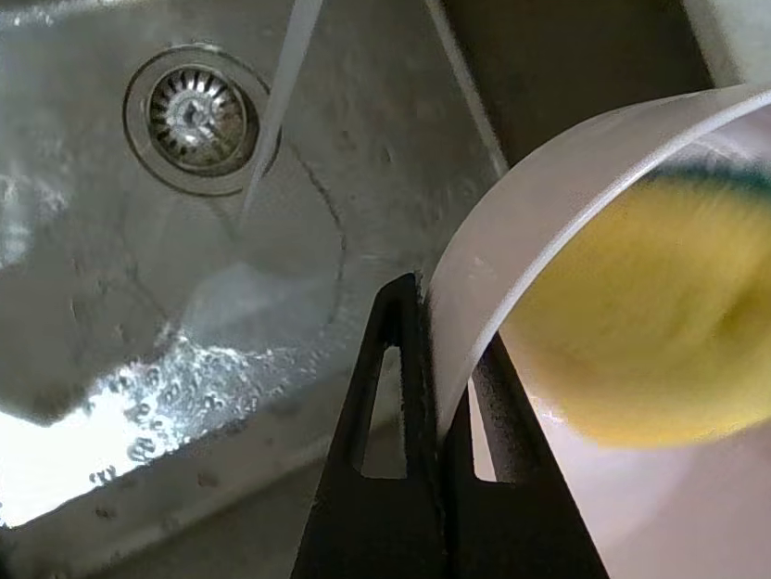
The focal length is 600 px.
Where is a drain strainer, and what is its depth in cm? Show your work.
Pixel: (197, 95)
Edges: (178, 189), (206, 46)
Apparent size = √((206 − 178)² + (189 − 46)²) = 146 px
Actual size ≈ 11.7 cm
Distance from the camera = focal length × actual size ÷ apparent size = 600 × 11.7 ÷ 146 = 48.1 cm
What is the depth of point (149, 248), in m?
0.44
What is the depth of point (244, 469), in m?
0.44
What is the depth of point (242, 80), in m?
0.48
